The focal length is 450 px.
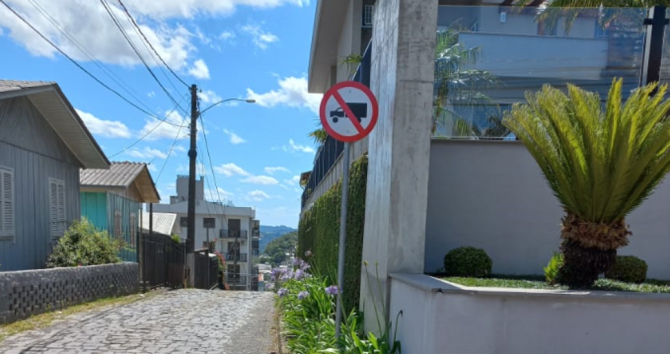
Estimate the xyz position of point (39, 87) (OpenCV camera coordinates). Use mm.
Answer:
(-6183, -1880, 9312)

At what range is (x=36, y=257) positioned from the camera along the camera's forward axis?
10.6 m

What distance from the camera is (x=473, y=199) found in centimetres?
591

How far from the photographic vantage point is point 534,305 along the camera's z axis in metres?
3.26

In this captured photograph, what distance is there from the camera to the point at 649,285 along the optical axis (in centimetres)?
424

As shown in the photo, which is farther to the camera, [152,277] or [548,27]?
[152,277]

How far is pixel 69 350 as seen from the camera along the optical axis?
17.7 ft

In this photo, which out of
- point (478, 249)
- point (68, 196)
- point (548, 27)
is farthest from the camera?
point (68, 196)

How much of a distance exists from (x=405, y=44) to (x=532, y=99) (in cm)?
145

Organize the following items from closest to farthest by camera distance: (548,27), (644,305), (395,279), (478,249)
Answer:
(644,305), (395,279), (478,249), (548,27)

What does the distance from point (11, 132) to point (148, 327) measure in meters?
5.85

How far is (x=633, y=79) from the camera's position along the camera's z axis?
6188mm

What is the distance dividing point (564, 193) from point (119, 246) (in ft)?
36.7

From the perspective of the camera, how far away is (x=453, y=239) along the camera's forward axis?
5.90 meters

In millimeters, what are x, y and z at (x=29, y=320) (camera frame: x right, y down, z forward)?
(-4788, 2246, 6984)

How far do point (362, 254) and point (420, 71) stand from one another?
240 cm

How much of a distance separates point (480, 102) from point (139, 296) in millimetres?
9589

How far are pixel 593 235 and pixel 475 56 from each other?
3.28 m

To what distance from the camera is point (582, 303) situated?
10.7ft

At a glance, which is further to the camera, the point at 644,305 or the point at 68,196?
the point at 68,196

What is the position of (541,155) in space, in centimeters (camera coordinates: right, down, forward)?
(191, -20, 414)

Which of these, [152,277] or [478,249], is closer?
[478,249]

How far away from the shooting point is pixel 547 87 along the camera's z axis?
4.16 metres
